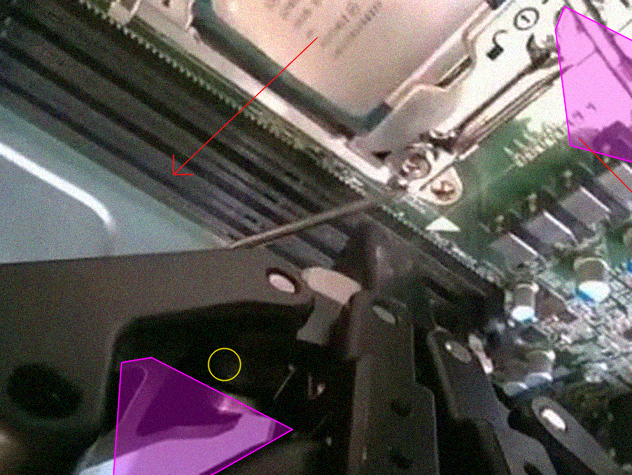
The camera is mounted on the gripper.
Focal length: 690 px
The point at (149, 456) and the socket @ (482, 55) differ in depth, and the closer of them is the socket @ (482, 55).
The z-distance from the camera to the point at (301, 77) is 141 millimetres.
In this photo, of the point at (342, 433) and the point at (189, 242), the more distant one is the point at (189, 242).
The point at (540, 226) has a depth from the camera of 155 millimetres.
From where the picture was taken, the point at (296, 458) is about 83 millimetres away.
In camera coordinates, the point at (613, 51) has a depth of 125 millimetres.
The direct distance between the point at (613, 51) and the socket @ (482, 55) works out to 23 millimetres.
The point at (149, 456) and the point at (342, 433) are 92 millimetres apart.
